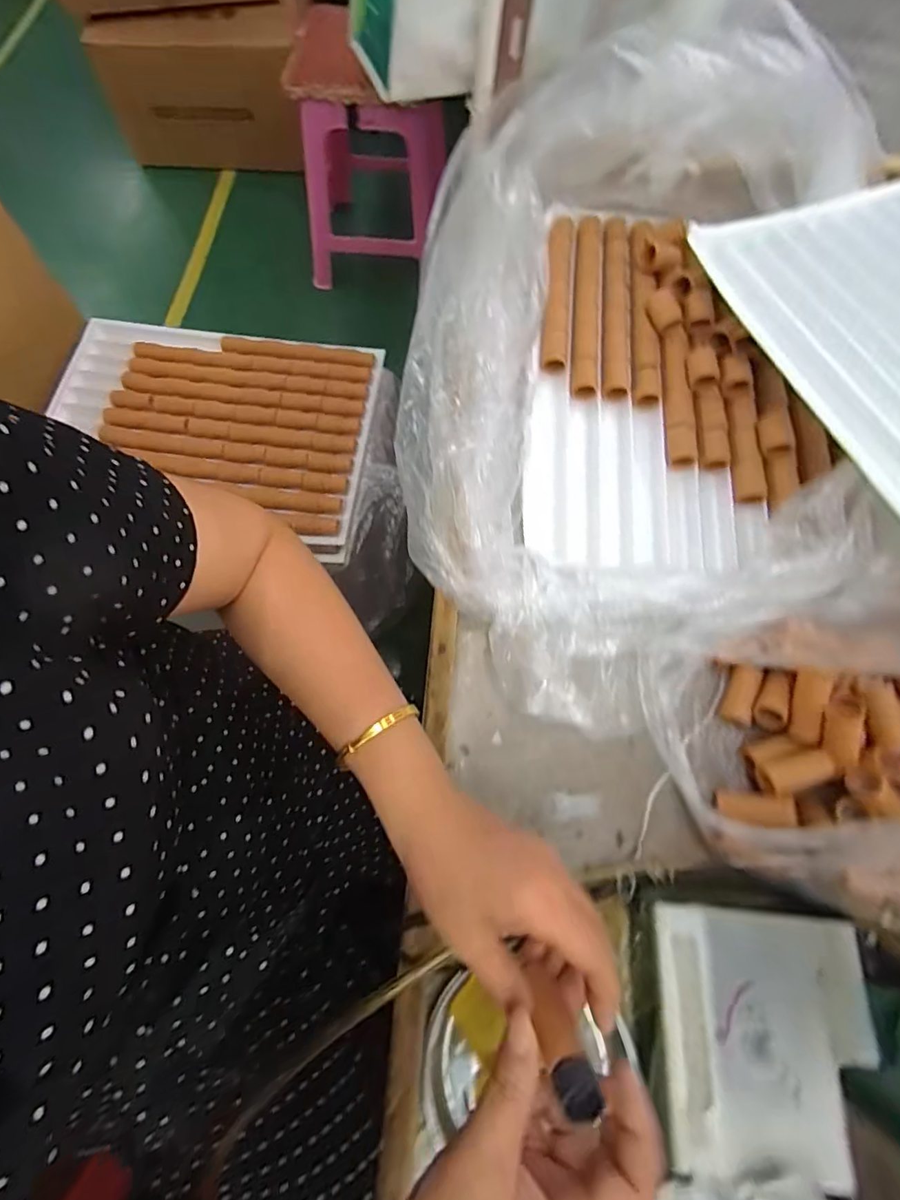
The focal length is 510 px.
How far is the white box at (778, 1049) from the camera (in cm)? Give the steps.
Endpoints: (733, 909), (733, 1182)
True size: about 16.5 cm
Size in the image = 1182 - 909 = 273 px
Distance = focal length * true size / size in the image = 510 * 16.5 / 273 = 30.8 cm
